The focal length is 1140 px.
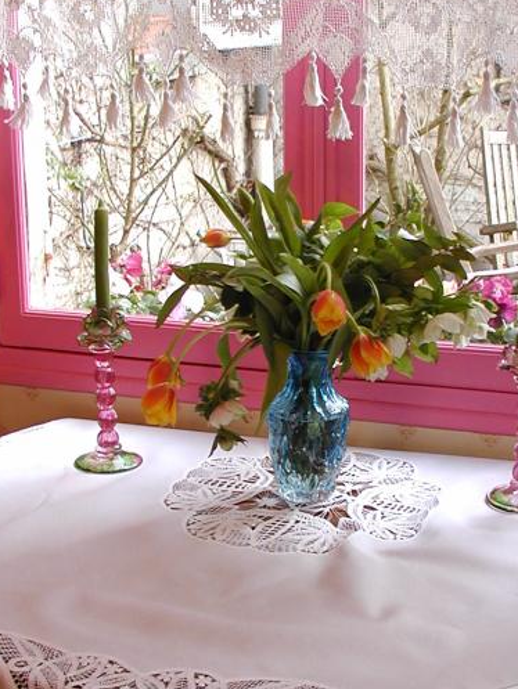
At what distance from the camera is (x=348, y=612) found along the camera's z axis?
52.5 inches

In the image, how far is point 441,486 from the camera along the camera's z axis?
1.72 m

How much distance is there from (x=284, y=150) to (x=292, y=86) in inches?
4.3

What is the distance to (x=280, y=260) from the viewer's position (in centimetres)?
158

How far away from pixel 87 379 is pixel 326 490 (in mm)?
692

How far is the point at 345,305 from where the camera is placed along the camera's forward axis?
1.47 meters

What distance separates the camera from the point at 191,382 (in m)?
2.09

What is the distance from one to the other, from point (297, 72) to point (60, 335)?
2.25ft

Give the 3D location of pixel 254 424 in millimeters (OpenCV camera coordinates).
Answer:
(-8, 145, 2073)

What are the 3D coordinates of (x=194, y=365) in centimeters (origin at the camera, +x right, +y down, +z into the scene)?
(-12, 4, 208)

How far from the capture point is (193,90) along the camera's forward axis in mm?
1882

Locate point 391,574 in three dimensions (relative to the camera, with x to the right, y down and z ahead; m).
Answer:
(0.17, 0.29, 1.42)

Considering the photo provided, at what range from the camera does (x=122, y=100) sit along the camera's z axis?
205 centimetres

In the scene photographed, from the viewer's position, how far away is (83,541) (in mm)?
1559

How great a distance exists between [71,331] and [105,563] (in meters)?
0.76

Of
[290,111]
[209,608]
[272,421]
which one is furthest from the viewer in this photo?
[290,111]

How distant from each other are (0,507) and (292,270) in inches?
22.0

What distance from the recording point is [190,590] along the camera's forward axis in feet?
4.63

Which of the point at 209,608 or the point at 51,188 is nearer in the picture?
the point at 209,608

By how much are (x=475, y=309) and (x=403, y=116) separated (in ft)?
1.04

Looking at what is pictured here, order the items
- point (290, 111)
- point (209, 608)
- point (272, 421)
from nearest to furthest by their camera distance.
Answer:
point (209, 608) < point (272, 421) < point (290, 111)

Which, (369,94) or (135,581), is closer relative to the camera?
(135,581)
